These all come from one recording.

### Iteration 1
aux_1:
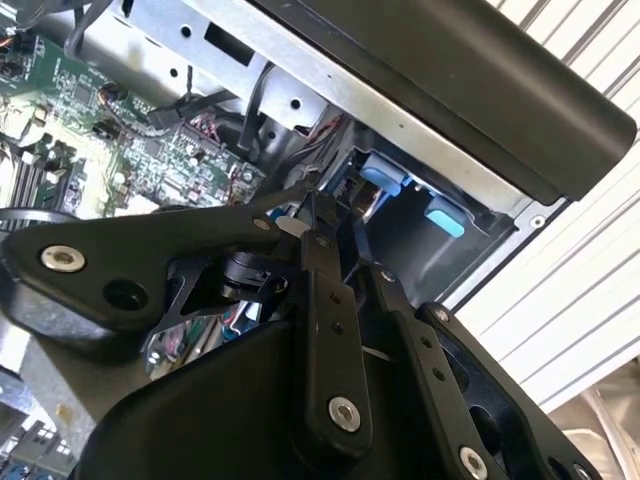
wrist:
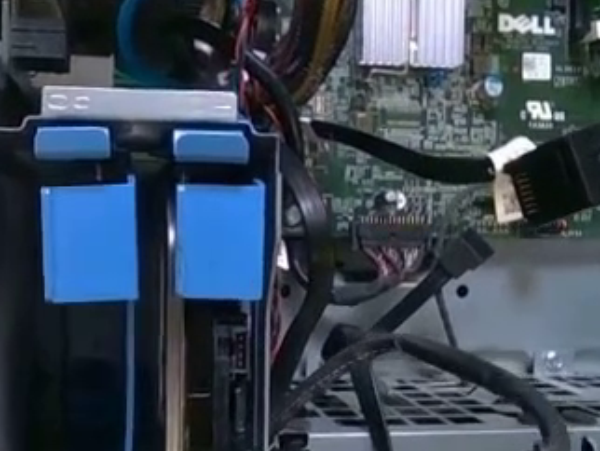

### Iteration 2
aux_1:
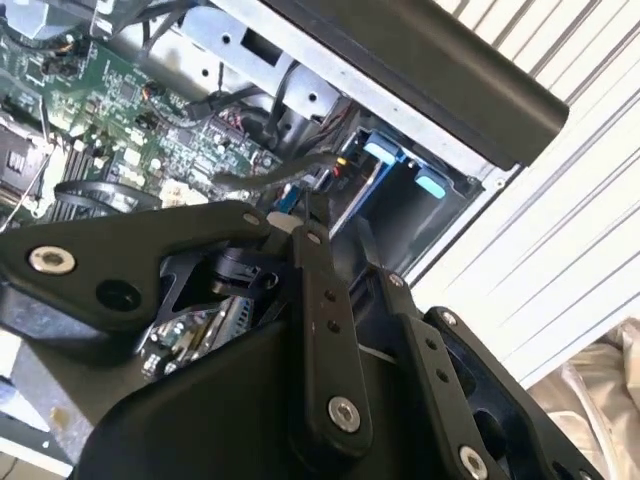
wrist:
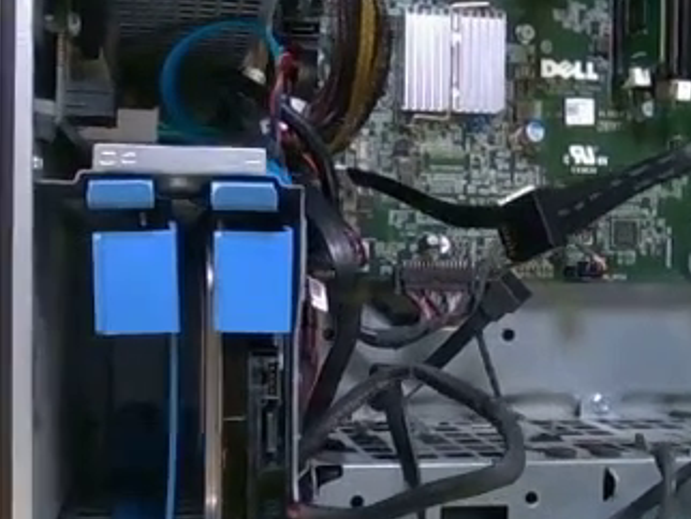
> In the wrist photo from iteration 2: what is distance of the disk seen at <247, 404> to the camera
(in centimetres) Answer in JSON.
{"result_cm": 22.2}
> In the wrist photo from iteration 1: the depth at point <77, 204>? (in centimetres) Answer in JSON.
{"result_cm": 15.9}
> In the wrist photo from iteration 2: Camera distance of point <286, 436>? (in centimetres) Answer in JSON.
{"result_cm": 22.8}
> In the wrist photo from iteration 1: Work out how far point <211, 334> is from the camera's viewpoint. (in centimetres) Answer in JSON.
{"result_cm": 17.2}
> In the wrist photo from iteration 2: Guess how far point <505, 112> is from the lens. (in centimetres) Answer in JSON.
{"result_cm": 37.6}
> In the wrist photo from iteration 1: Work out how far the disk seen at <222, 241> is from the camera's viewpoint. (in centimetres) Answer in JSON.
{"result_cm": 16.7}
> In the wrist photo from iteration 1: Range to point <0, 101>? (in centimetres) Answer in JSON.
{"result_cm": 17.2}
